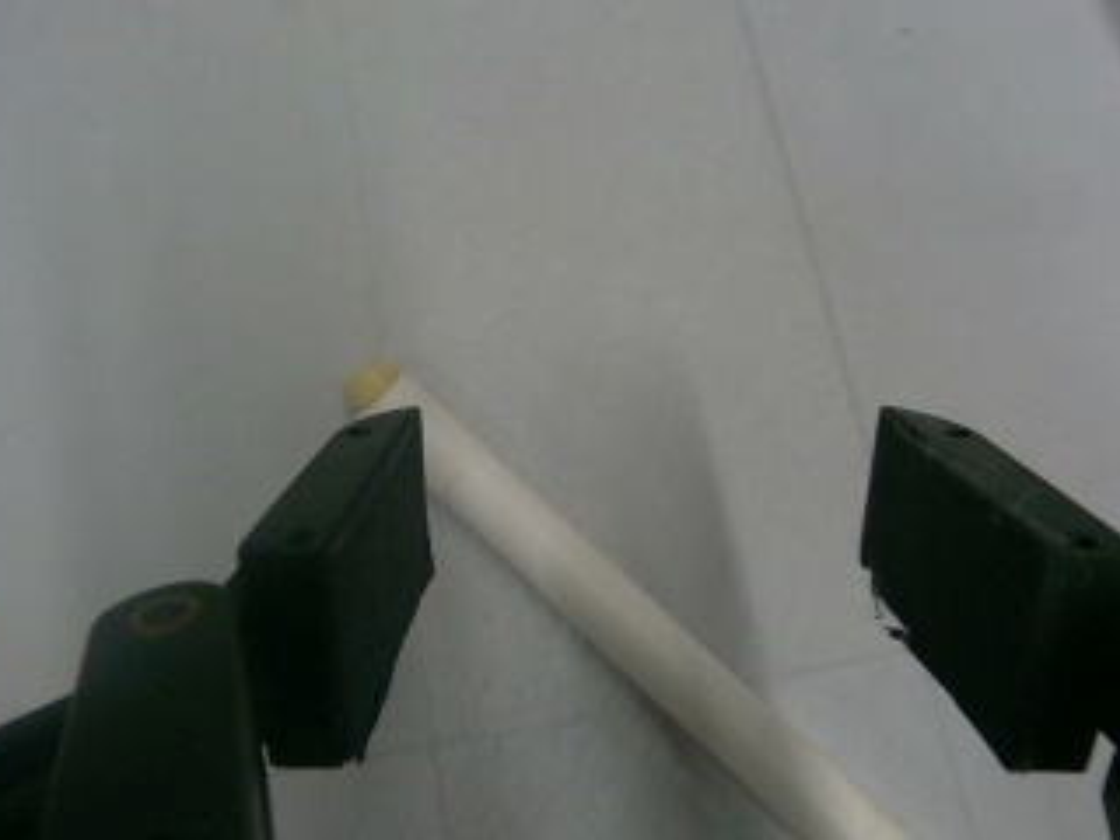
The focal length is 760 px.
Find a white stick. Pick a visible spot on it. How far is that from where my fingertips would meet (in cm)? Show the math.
Where the fingertips would meet: at (639, 463), depth ~ 11.2 cm
White stick: at (743, 729), depth ~ 13.1 cm
Ahead = object depth - fingertip depth = 13.1 - 11.2 = 1.9 cm
Right of the fingertips ~ 1.9 cm
Down from the fingertips ~ 4.7 cm
Distance = sqrt(ahead**2 + right**2 + down**2) = sqrt(1.9**2 + 1.9**2 + 4.7**2) = 5.4 cm
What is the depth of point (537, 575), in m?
0.14
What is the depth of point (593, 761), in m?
0.14
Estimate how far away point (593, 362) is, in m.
0.15
